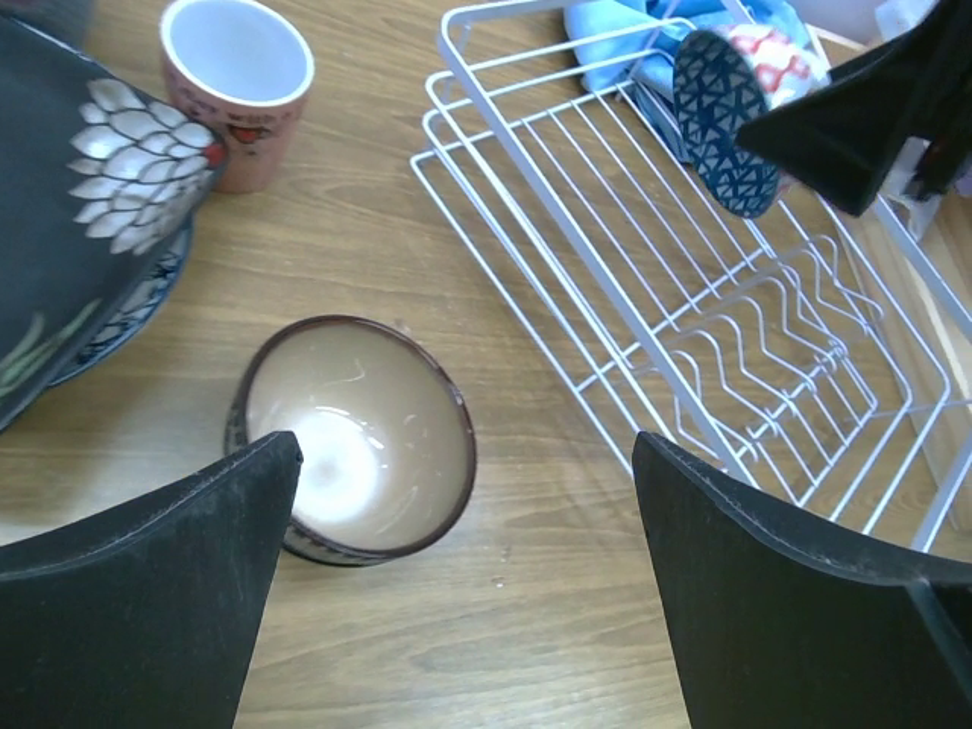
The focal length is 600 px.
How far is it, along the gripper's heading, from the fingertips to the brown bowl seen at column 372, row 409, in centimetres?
The brown bowl seen at column 372, row 409: 9.7cm.
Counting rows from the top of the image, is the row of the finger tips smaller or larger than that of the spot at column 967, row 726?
The row number is smaller for the finger tips.
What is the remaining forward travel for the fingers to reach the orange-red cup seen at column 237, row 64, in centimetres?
Close to 23.4cm.
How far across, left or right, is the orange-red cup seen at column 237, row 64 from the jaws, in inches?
About 4.8in left, I think.
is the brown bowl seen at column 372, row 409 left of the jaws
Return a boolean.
True
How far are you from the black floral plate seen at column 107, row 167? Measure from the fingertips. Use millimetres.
242mm in a straight line.
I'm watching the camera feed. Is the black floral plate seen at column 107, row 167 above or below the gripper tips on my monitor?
In the picture, the black floral plate seen at column 107, row 167 is above the gripper tips.
